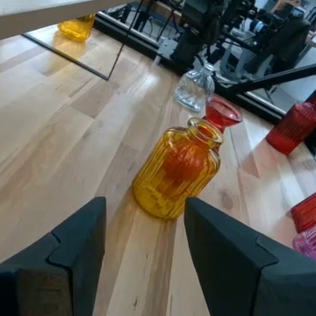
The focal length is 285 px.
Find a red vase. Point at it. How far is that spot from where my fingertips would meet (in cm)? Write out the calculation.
Where the fingertips would meet: at (150, 209), depth ≈ 11.0 cm
Red vase: at (219, 111), depth ≈ 28.5 cm
Forward = object depth − fingertip depth = 28.5 − 11.0 = 17.5 cm
Right of the fingertips ≈ 8.6 cm
Down from the fingertips ≈ -6.8 cm
Distance = √(forward² + right² + down²) = √(17.5² + 8.6² + (-6.8)²) = 20.7 cm
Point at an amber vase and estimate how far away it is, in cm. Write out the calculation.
Position in the image: (177, 171)
Edge pixels: (146, 211), (212, 123)
Apparent size = √((212 − 146)² + (211 − 123)²) = 110 px
Physical size ≈ 10.3 cm
Depth = focal length × physical size ÷ apparent size = 285 × 10.3 ÷ 110 = 26.7 cm
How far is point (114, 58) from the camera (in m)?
0.58
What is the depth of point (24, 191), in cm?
24.1
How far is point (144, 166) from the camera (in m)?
0.29
